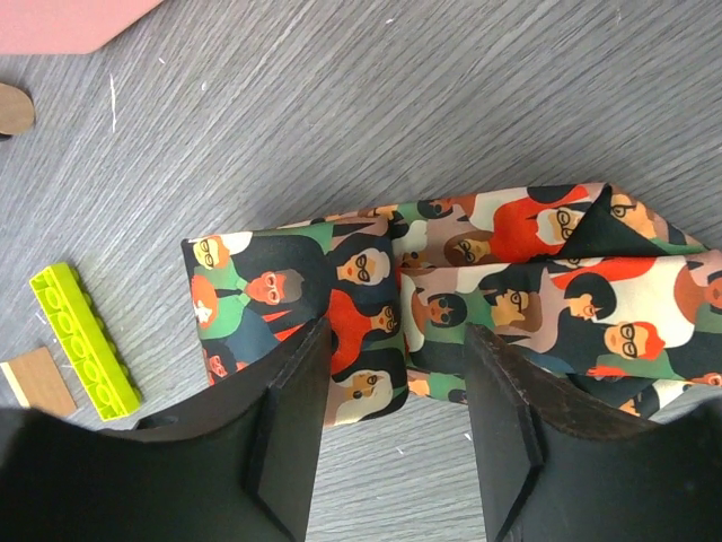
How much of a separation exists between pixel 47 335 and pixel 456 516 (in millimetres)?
300

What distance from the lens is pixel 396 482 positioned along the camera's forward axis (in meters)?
0.212

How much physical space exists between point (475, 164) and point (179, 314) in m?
0.177

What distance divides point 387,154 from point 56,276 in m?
0.223

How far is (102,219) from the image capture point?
27.0 centimetres

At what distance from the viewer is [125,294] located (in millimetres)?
280

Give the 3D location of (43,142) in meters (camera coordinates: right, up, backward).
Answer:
(-0.170, 0.069, -0.277)

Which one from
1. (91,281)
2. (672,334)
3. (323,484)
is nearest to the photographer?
(672,334)

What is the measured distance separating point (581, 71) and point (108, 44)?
0.201 m

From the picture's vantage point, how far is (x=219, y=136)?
20.4 cm

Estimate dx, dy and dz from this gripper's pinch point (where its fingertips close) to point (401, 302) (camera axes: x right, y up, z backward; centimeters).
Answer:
(0.3, 0.8, -1.2)

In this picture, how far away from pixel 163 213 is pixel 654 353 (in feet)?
0.702

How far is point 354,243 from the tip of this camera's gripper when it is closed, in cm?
2.9

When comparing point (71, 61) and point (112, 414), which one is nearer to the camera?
point (71, 61)

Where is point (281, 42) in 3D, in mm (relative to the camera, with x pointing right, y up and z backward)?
(-28, 81, -174)

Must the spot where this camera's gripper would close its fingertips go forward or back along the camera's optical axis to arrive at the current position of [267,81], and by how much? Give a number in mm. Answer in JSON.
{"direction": "forward", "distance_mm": 34}

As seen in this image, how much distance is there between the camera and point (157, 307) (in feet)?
0.877

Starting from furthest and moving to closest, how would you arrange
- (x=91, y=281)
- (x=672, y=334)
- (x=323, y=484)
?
(x=91, y=281) → (x=323, y=484) → (x=672, y=334)

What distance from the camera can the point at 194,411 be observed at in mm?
82

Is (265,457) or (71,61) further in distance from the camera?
(71,61)

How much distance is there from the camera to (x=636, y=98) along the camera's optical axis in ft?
0.393

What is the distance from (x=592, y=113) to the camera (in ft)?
0.415

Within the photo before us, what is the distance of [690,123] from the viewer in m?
0.115

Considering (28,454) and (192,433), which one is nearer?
(28,454)

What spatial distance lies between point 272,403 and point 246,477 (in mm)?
16

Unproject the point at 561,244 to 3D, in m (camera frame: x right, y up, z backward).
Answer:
(0.056, 0.007, -0.131)

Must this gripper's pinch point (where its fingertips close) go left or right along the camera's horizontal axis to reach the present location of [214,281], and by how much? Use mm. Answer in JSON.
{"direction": "left", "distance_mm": 58}
